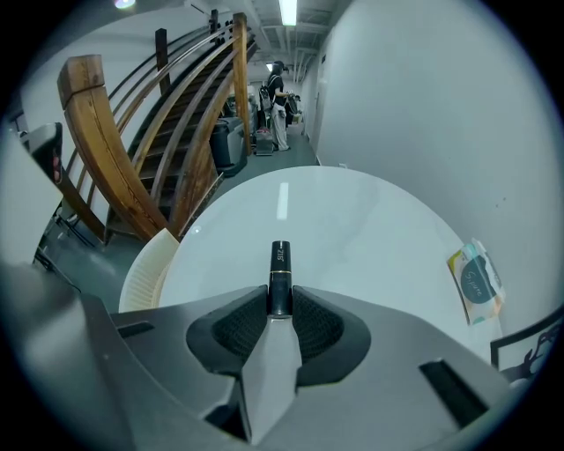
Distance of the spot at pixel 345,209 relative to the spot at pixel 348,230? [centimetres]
4.6 centimetres or so.
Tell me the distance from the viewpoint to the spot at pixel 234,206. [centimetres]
Depth: 20.5 centimetres.
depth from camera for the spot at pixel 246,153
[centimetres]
It's 180.7 centimetres away.
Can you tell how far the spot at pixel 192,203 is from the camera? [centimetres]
About 108.2 centimetres from the camera.
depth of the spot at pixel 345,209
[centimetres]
Roughly 21.1 centimetres.
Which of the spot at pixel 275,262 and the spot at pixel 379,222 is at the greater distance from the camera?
Looks like the spot at pixel 379,222.
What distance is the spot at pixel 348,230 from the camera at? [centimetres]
Approximately 18.1 centimetres.
